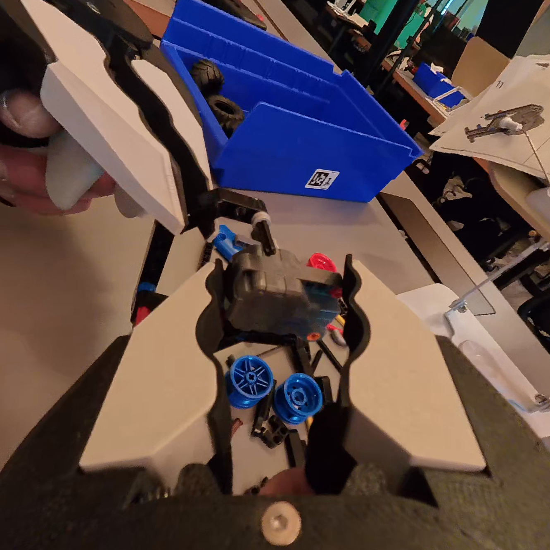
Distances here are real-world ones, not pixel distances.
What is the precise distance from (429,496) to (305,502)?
23 mm

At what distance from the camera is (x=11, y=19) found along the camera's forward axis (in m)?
0.113

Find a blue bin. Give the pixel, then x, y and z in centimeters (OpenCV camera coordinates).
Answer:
(295, 154), at (2.4, -12.9, 36.8)

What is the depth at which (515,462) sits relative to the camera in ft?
0.191

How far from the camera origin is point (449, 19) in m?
4.002

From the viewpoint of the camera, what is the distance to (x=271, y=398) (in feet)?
0.744

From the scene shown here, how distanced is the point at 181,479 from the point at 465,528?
4.6 cm

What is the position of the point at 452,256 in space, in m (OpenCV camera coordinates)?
(0.299, -0.029, 0.551)

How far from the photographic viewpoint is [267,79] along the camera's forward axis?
0.502 metres

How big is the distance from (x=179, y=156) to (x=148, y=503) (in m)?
0.125

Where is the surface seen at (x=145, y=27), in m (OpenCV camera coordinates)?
(-0.068, -0.130, 0.186)

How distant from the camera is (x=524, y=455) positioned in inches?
2.34

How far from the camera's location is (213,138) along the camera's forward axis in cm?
33.4

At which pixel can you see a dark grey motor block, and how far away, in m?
(274,296), 0.123 m

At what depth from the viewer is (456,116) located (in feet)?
1.191
